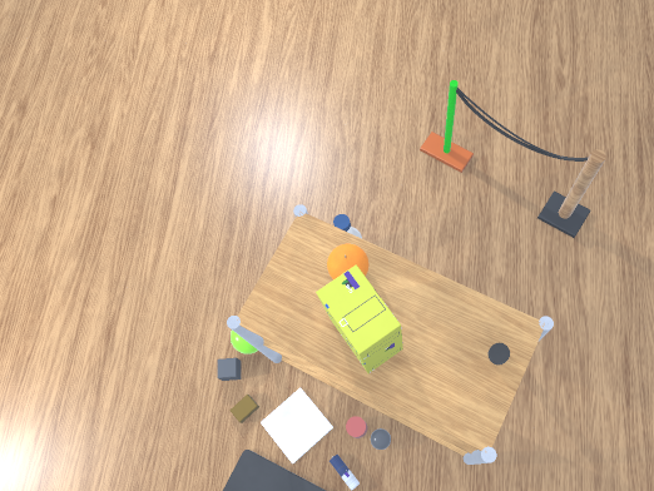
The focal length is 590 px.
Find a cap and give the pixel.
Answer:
(499, 353)

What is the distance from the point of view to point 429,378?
2.827 ft

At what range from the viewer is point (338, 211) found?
4.370 ft

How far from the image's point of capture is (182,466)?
117.6cm

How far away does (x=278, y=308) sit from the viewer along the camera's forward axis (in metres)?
0.935

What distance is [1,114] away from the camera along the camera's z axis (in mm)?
1558

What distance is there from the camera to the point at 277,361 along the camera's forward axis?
1209 millimetres

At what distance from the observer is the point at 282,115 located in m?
1.445

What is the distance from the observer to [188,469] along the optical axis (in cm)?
117.3

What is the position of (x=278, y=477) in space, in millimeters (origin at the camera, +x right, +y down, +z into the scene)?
(-93, 451, 1130)

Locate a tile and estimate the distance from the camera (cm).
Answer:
(296, 425), 116.8 cm

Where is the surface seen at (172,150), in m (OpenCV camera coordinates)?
(-0.370, -0.226, 1.450)

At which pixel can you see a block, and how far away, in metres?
[244, 408], 1.179 metres
